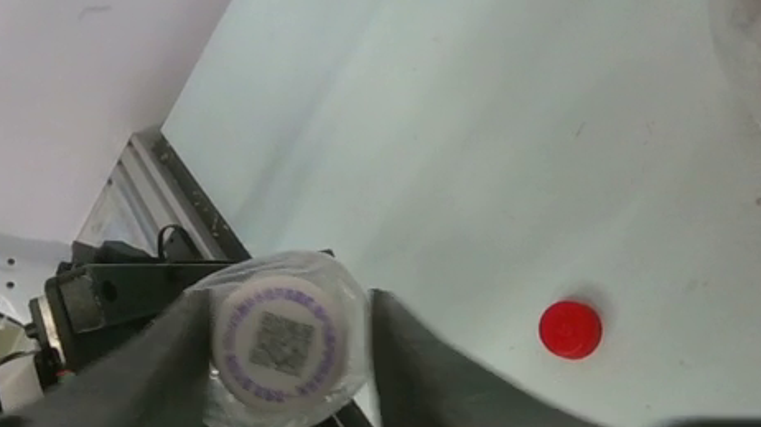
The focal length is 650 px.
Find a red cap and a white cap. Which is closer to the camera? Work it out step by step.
Red cap: at (572, 327), depth ≈ 34.9 cm
White cap: at (279, 338), depth ≈ 13.7 cm
Comparison: 13.7 < 34.9
Closer to the camera: white cap
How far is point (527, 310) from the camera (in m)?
0.381
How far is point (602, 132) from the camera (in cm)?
37.5
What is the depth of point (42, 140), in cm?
79.0
